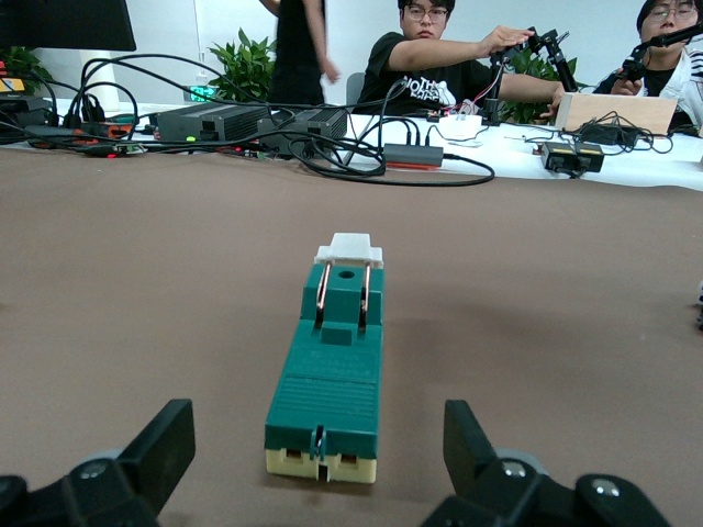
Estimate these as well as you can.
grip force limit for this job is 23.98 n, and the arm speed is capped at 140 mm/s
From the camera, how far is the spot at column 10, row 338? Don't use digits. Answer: twenty-five centimetres
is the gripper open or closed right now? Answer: it's open, with a wide gap between the two black fingers.
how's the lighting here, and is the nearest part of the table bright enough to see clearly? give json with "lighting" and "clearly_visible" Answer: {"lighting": "even indoor light", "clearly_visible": true}
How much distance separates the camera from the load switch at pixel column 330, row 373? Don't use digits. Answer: eighteen centimetres
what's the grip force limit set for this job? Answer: 23.98 n
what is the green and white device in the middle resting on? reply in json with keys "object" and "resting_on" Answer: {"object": "green and white device", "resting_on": "brown tabletop"}
